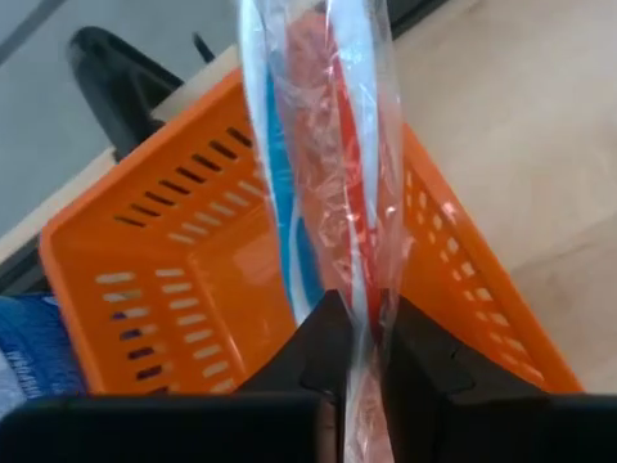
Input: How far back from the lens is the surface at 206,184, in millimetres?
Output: About 141 mm.
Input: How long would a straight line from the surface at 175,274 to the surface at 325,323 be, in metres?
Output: About 0.098 m.
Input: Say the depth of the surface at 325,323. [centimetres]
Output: About 8.2 cm.
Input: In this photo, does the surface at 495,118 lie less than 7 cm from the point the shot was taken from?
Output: Nope.
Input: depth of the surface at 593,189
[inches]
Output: About 5.0 in.
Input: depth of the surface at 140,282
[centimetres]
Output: About 14.9 cm.
